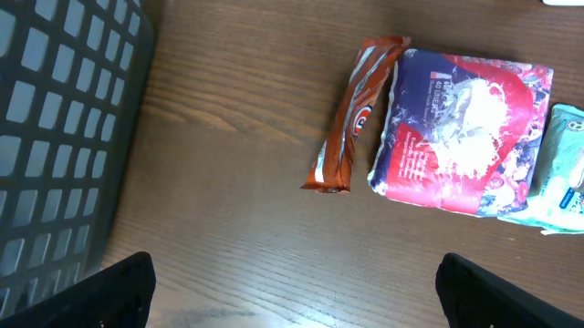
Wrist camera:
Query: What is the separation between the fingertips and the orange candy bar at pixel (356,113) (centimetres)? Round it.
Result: 22 cm
